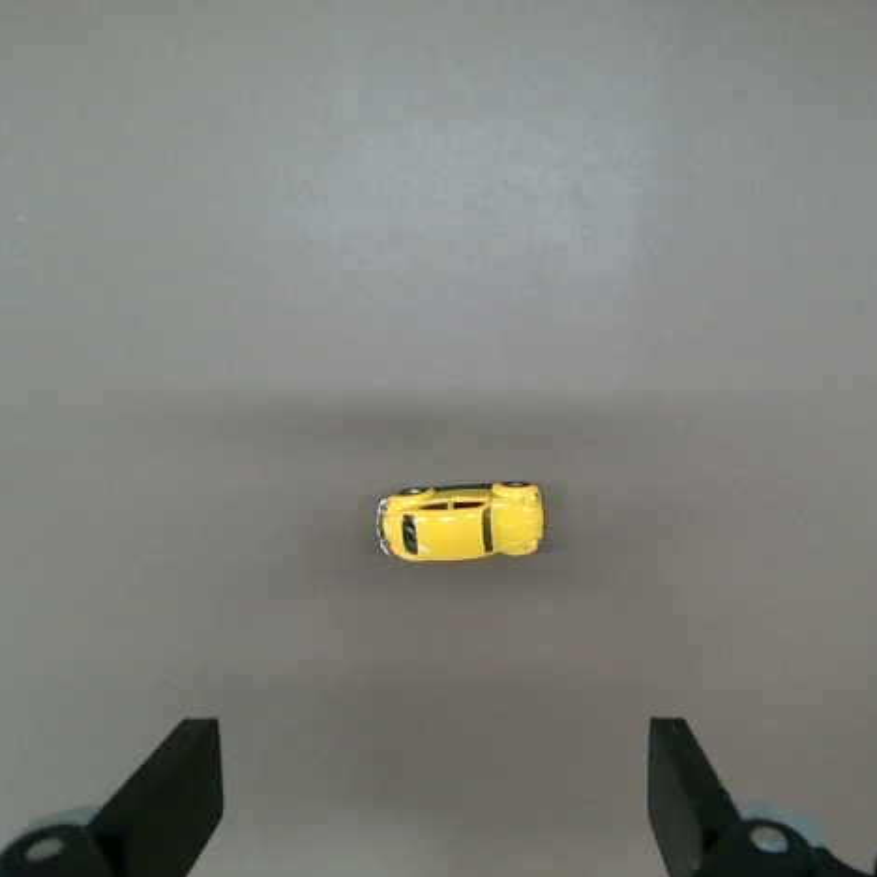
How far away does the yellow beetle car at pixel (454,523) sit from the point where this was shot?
45.8 centimetres from the camera.
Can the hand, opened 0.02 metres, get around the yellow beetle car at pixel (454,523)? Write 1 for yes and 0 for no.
0
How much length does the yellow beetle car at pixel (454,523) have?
Best guess, 10.8 centimetres.
